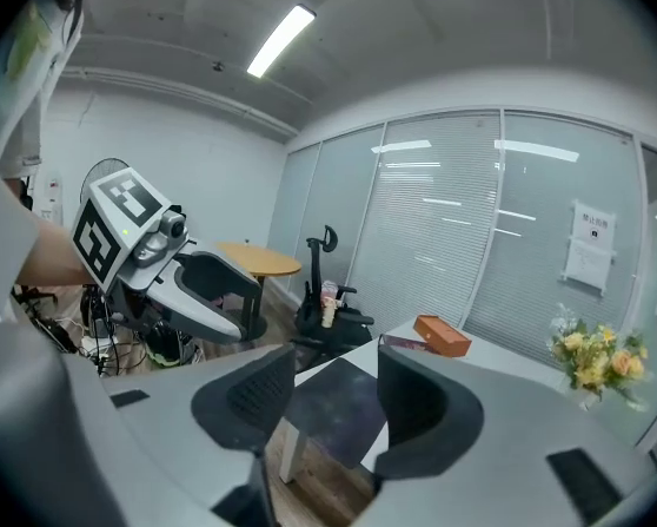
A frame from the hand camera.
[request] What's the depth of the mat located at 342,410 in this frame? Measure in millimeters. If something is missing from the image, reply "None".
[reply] Approximately 327 mm.
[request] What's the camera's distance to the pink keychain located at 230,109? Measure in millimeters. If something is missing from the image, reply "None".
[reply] None
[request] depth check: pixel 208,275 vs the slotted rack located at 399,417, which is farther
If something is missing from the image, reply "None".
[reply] None
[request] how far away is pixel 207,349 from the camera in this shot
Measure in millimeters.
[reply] 1208 mm, roughly.
